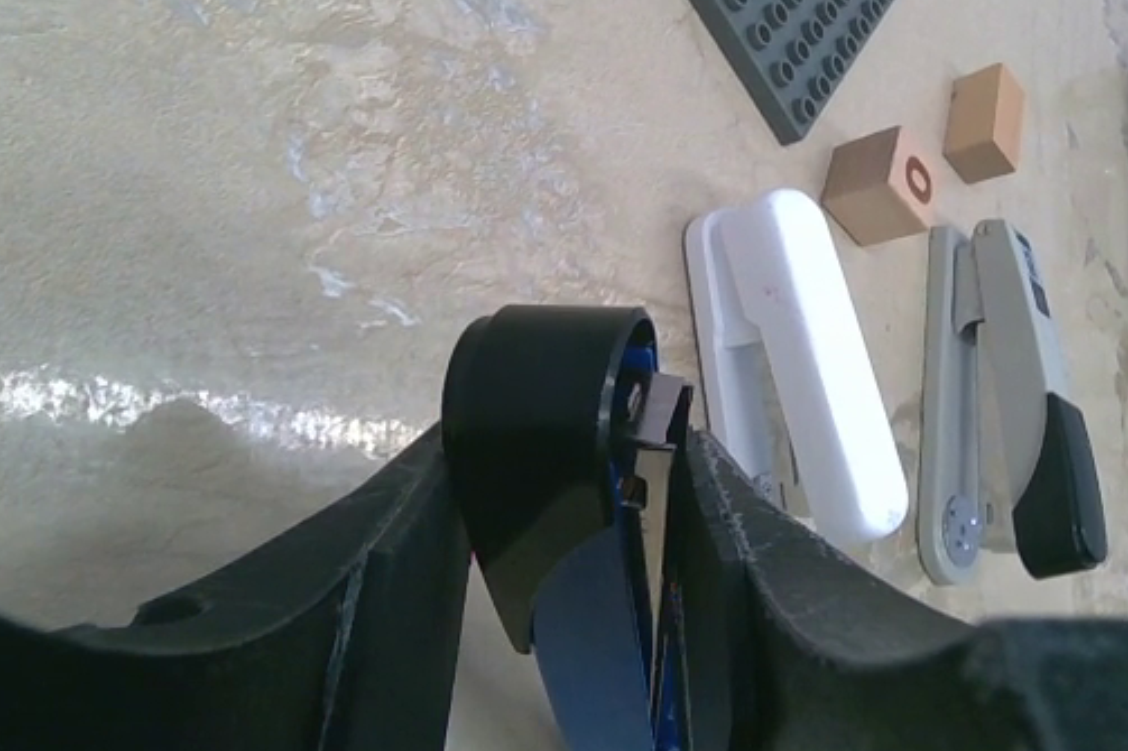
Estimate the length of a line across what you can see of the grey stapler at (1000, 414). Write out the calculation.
Physical size ≈ 13.7 cm
Edge pixels: (983, 223), (1013, 549)
Apparent size = √((1013 - 983)² + (549 - 223)²) = 327 px
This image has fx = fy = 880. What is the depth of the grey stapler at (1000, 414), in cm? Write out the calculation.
Distance = focal length · physical size / apparent size = 880 · 13.7 / 327 = 36.9 cm
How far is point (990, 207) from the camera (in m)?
0.44
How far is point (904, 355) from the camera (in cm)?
35.9
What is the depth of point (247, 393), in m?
0.18
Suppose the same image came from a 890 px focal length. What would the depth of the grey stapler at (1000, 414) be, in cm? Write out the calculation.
Distance = focal length · physical size / apparent size = 890 · 13.7 / 327 = 37.3 cm
